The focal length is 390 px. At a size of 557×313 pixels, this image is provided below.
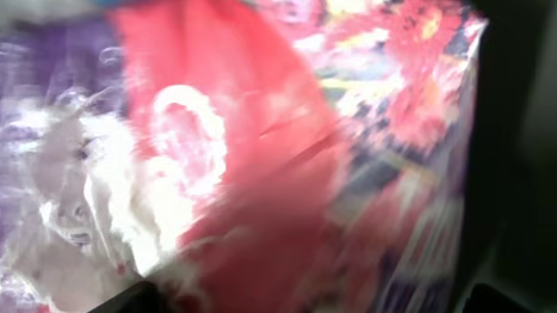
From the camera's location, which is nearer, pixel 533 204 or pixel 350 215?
pixel 350 215

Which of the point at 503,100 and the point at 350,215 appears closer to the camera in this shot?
the point at 350,215

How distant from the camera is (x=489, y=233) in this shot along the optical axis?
0.337 ft

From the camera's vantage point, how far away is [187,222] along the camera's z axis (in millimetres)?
80

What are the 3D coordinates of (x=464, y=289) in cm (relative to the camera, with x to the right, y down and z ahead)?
(5.4, 3.9, 10.7)

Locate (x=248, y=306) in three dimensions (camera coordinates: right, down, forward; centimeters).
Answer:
(-0.6, 3.1, 7.9)

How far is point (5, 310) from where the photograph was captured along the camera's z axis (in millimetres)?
91

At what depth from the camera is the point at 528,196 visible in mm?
98

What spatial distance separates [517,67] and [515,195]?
3.4 centimetres

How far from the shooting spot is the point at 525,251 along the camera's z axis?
100mm

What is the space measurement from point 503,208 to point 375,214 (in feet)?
0.157

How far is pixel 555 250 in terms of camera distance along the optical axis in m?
0.097

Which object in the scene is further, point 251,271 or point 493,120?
point 493,120

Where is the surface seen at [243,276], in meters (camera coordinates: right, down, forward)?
(-0.007, 0.024, 0.079)

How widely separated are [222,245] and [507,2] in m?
0.092

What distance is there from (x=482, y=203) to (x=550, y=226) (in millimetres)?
18

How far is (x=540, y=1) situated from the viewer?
0.302ft

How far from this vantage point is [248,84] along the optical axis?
0.261 ft

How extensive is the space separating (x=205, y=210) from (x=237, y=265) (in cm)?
1.3

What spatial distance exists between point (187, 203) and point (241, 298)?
22 millimetres

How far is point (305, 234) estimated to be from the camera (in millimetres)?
77
